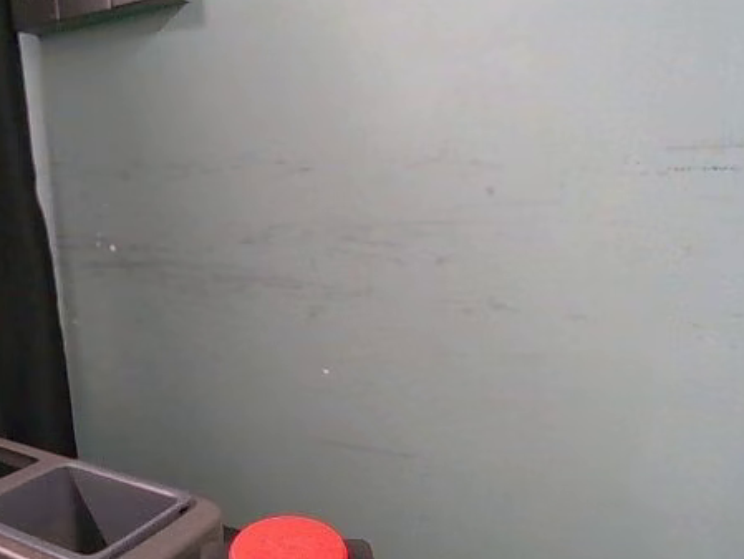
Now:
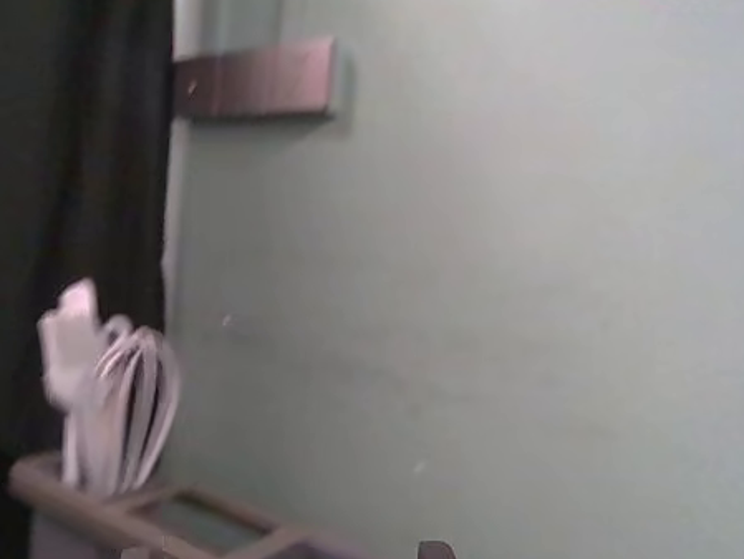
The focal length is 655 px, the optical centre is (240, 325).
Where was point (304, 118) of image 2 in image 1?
[153, 9]
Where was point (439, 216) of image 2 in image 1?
[307, 97]
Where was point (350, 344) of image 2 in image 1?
[238, 250]
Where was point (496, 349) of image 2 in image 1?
[382, 232]
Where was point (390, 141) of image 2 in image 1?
[245, 21]
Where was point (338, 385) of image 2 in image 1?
[233, 296]
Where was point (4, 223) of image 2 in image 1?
out of view
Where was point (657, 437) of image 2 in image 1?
[550, 299]
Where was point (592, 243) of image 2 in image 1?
[464, 101]
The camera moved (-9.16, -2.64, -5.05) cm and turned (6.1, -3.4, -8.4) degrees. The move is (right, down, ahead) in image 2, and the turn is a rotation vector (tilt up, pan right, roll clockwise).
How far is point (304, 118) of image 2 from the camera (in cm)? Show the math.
Same point in image 1: (153, 9)
Lens distortion: small
With the camera's turn undone = (153, 9) rotated by (-6.1, 3.4, 8.4) degrees = (235, 86)
Shift in x = 235 - 304 = -69 px
Pixels from centre = 235 - 240 = -5 px
Depth = (focal length * move right - pixels from centre * move ahead) / shift = (655 * (-9.16) - (-5) * (-5.05)) / (-69) = (-5999.8 - 25.25) / (-69) = -6025.05 / (-69) = 87.3 cm
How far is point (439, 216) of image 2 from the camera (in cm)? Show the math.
Same point in image 1: (307, 97)
Lens distortion: small
With the camera's turn undone = (307, 97) rotated by (-6.1, 3.4, 8.4) degrees = (371, 185)
Shift in x = 371 - 439 = -68 px
Pixels from centre = 371 - 240 = 131 px
Depth = (focal length * move right - pixels from centre * move ahead) / shift = (655 * (-9.16) - 131 * (-5.05)) / (-68) = (-5999.8 - (-661.55)) / (-68) = -5338.25 / (-68) = 78.5 cm
